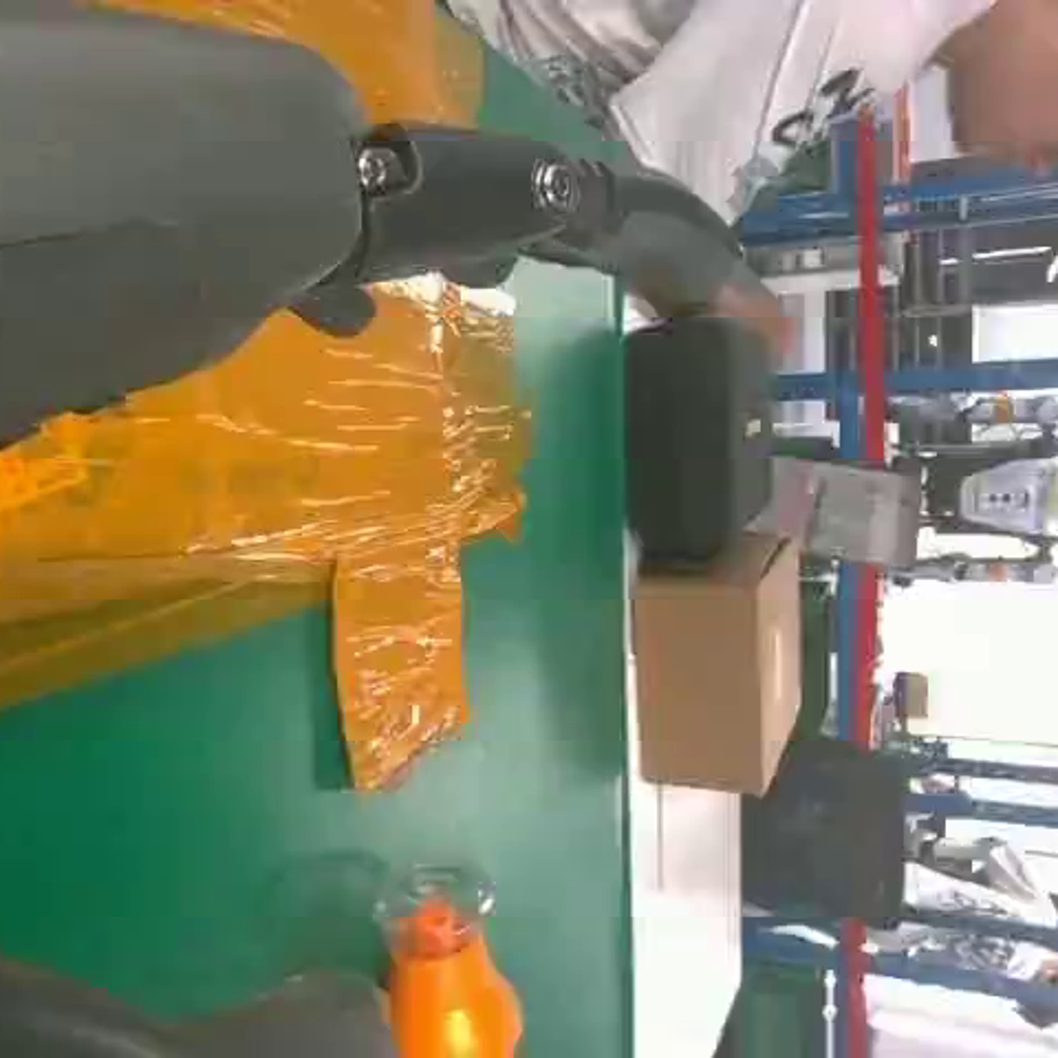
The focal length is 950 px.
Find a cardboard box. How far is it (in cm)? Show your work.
Pixel: (717, 618)
Edge pixels: (716, 563), (720, 790)
Size in the image = √((720 − 716)² + (790 − 563)²) = 227 px
Physical size ≈ 21.4 cm
Distance = focal length × physical size / size in the image = 950 × 21.4 / 227 = 89.6 cm
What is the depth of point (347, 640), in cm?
45.6
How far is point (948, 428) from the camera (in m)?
3.104
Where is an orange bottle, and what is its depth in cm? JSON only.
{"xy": [452, 992], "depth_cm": 47.0}
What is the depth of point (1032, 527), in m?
2.888
